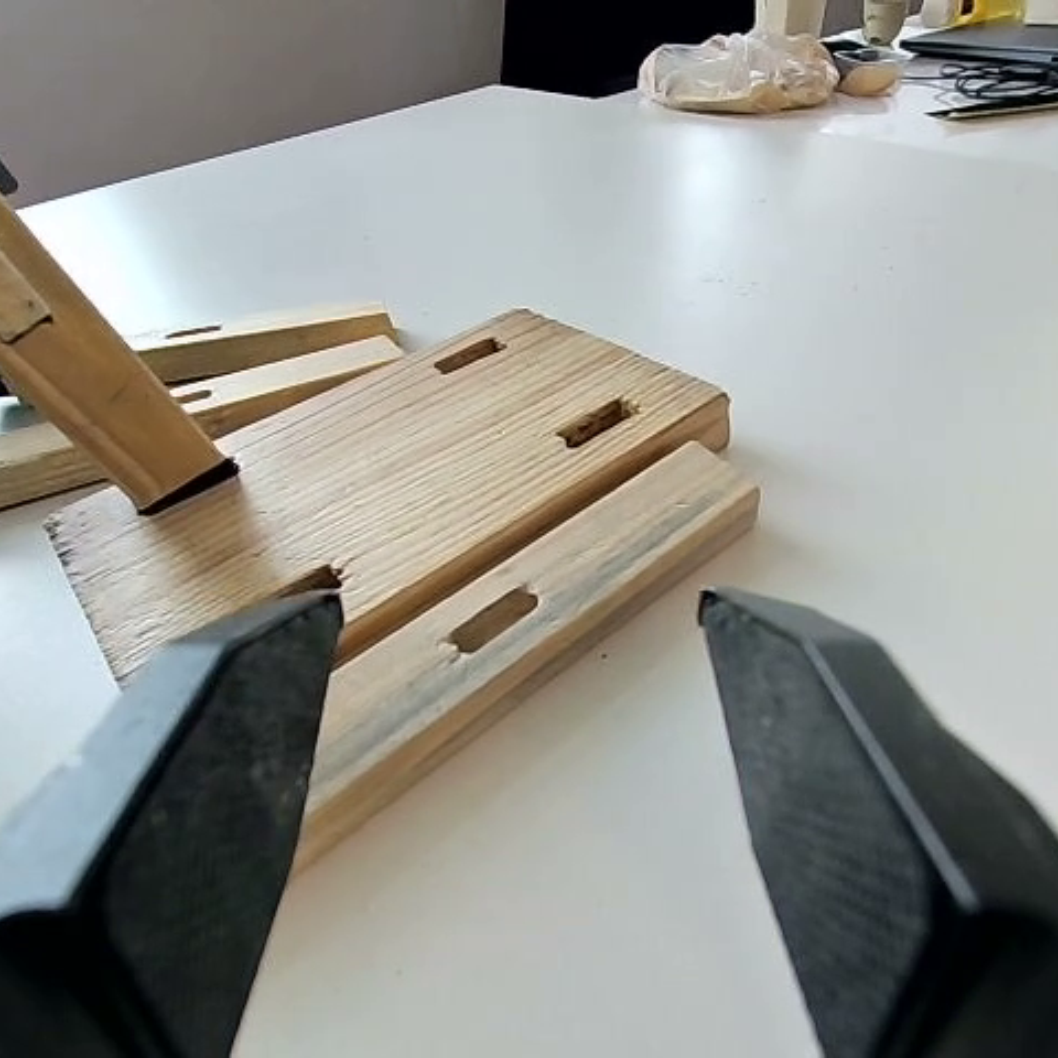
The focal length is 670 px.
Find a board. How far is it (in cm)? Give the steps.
Pixel: (384, 490)
Opposite edges: (96, 632), (682, 372)
Size in the image = sqrt((682 - 96)^2 + (632 - 372)^2) = 641 px
Physical size ≈ 21.1 cm
Depth = focal length * physical size / size in the image = 670 * 21.1 / 641 = 22.1 cm
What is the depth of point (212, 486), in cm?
24.1
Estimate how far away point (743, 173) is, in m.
0.511
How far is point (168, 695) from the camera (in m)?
0.067
